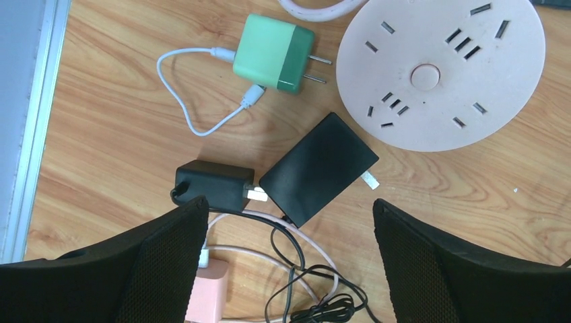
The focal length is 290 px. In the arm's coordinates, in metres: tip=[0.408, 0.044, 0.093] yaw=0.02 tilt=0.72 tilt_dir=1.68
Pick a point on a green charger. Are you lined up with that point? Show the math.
Green charger: pixel (276, 52)
Where the gripper would land, going straight down: (296, 181)
Offset right in the image ≈ -0.013 m
Offset up in the image ≈ 0.082 m
Image right, in the arm's axes = (cos(yaw), sin(yaw)) = (cos(0.02), sin(0.02)) = (1.000, 0.020)
Image up, in the arm's axes = (-sin(yaw), cos(yaw)) = (-0.020, 1.000)
Move = offset right × image right + offset up × image up = -0.013 × (1.000, 0.020) + 0.082 × (-0.020, 1.000) = (-0.015, 0.082) m
Target = tip + move = (0.408, 0.044) + (-0.015, 0.082) = (0.393, 0.126) m
Distance to move = √((-0.015)² + 0.082²) = 0.083 m
Lined up (within 0.02 m)? 0.083 ≥ 0.02, so no
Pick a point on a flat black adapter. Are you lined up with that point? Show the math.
Flat black adapter: pixel (320, 169)
Where the gripper would land, going straight down: (296, 181)
Offset right in the image ≈ 0.015 m
Offset up in the image ≈ 0.009 m
Image right, in the arm's axes = (cos(yaw), sin(yaw)) = (cos(0.02), sin(0.02)) = (1.000, 0.020)
Image up, in the arm's axes = (-sin(yaw), cos(yaw)) = (-0.020, 1.000)
Move = offset right × image right + offset up × image up = 0.015 × (1.000, 0.020) + 0.009 × (-0.020, 1.000) = (0.015, 0.009) m
Target = tip + move = (0.408, 0.044) + (0.015, 0.009) = (0.423, 0.053) m
Distance to move = √(0.015² + 0.009²) = 0.017 m
Lined up (within 0.02 m)? 0.017 < 0.02, so yes
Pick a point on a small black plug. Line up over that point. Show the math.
Small black plug: pixel (214, 185)
Where the gripper would land, going straight down: (296, 181)
Offset right in the image ≈ -0.056 m
Offset up in the image ≈ -0.004 m
Image right, in the arm's axes = (cos(yaw), sin(yaw)) = (cos(0.02), sin(0.02)) = (1.000, 0.020)
Image up, in the arm's axes = (-sin(yaw), cos(yaw)) = (-0.020, 1.000)
Move = offset right × image right + offset up × image up = -0.056 × (1.000, 0.020) + (-0.004) × (-0.020, 1.000) = (-0.056, -0.005) m
Target = tip + move = (0.408, 0.044) + (-0.056, -0.005) = (0.352, 0.039) m
Distance to move = √((-0.056)² + (-0.005)²) = 0.056 m
Lined up before the move (within 0.02 m)? 0.056 ≥ 0.02, so no
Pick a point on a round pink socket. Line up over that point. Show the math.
Round pink socket: pixel (441, 70)
Where the gripper would land, going straight down: (296, 181)
Offset right in the image ≈ 0.077 m
Offset up in the image ≈ 0.067 m
Image right, in the arm's axes = (cos(yaw), sin(yaw)) = (cos(0.02), sin(0.02)) = (1.000, 0.020)
Image up, in the arm's axes = (-sin(yaw), cos(yaw)) = (-0.020, 1.000)
Move = offset right × image right + offset up × image up = 0.077 × (1.000, 0.020) + 0.067 × (-0.020, 1.000) = (0.076, 0.069) m
Target = tip + move = (0.408, 0.044) + (0.076, 0.069) = (0.484, 0.113) m
Distance to move = √(0.076² + 0.069²) = 0.103 m
Lined up before the move (within 0.02 m)? 0.103 ≥ 0.02, so no
